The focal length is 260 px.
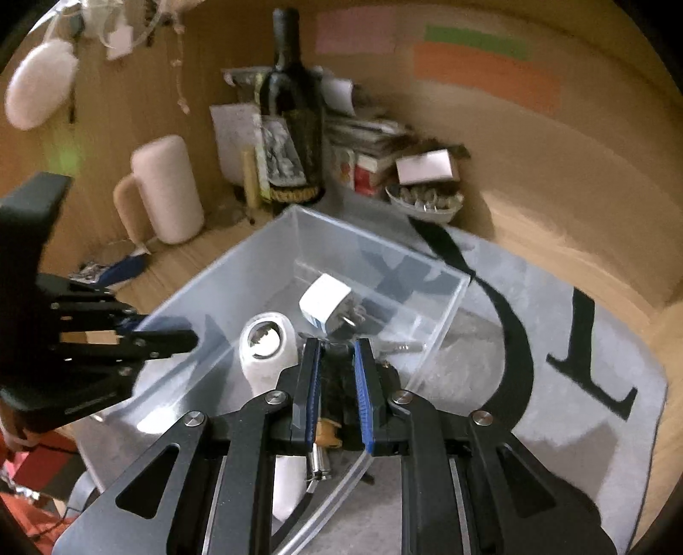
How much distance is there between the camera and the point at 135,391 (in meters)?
0.175

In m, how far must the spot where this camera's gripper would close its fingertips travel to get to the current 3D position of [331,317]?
0.074

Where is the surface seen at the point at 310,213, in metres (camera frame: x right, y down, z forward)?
(-0.022, -0.062, 0.225)

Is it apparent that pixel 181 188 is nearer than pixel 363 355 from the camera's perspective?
No

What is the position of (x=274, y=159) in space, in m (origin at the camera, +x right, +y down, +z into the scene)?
(-0.070, -0.144, 0.274)

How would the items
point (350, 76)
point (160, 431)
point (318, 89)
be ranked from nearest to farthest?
point (160, 431) → point (318, 89) → point (350, 76)

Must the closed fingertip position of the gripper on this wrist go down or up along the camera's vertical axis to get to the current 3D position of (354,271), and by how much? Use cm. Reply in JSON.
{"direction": "up", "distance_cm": 4.8}

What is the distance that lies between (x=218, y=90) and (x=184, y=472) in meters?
0.470

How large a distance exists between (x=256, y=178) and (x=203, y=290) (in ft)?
0.812

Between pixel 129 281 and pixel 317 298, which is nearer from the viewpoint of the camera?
pixel 317 298

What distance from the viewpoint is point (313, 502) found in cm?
13.1

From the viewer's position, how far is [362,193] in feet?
1.115

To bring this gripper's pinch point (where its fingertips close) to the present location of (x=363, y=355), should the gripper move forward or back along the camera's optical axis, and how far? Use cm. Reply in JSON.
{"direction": "back", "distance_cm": 2.4}

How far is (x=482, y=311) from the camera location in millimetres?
241

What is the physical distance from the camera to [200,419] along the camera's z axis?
2.55 inches

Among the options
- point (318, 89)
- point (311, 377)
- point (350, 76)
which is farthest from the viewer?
point (350, 76)

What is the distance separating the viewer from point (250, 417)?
0.223ft

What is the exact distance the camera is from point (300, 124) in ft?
0.803

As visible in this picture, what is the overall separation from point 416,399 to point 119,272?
14.89 inches

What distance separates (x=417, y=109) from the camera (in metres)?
0.312

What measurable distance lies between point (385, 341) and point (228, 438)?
0.174 meters

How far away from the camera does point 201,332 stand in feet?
0.638

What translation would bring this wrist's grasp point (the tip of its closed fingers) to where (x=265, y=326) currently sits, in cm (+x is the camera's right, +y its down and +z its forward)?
(-5.3, -0.5, 5.9)

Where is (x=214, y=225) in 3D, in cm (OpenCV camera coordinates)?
(-18.8, -9.3, 37.5)

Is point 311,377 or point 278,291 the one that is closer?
point 311,377

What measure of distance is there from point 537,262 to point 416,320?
0.270 m

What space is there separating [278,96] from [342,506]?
0.369 metres
